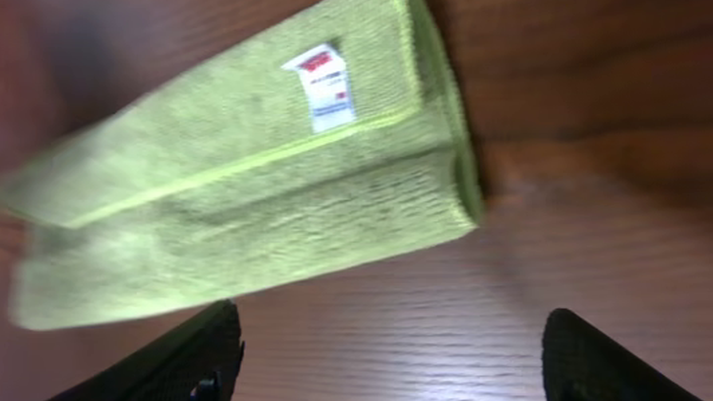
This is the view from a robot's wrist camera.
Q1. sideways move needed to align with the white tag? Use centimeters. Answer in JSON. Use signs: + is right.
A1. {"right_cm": -2.9}

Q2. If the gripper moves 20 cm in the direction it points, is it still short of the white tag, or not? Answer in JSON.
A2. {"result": false}

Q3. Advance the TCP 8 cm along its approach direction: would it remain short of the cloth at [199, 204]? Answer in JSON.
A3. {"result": true}

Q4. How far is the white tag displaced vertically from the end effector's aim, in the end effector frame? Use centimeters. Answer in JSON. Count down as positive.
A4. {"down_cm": -4.1}

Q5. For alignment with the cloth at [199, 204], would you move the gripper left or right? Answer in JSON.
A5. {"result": "left"}

